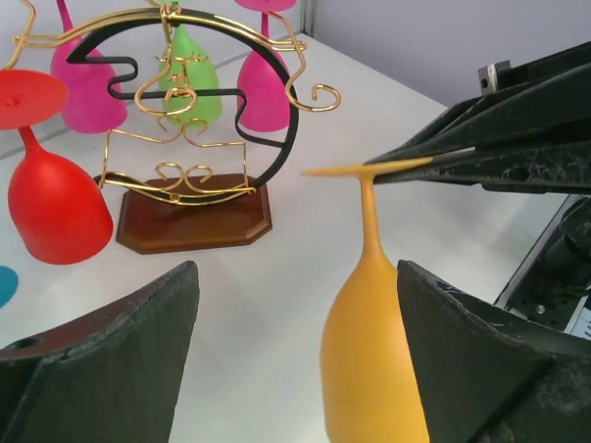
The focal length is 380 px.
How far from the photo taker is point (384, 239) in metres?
0.557

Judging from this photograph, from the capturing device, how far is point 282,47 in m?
0.389

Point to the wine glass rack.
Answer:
(193, 219)

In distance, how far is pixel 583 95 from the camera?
0.153 metres

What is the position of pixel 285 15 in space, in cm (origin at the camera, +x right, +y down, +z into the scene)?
(-2.4, -50.3, 92.7)

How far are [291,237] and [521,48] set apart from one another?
55.5 centimetres

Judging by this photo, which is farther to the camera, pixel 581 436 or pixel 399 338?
pixel 399 338

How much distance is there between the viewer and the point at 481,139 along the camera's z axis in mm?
187

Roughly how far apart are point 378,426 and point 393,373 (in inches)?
1.22

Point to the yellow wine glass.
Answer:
[373, 352]

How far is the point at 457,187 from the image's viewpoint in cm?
63.3

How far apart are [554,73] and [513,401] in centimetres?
17.4

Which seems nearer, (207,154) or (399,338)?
(399,338)

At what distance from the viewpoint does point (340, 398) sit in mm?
212

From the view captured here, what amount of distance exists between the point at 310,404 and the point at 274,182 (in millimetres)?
339

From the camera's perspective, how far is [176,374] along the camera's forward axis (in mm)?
122

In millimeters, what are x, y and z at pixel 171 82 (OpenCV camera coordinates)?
(-142, -158, 436)

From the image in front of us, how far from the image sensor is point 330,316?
228 millimetres

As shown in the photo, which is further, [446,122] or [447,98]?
[447,98]
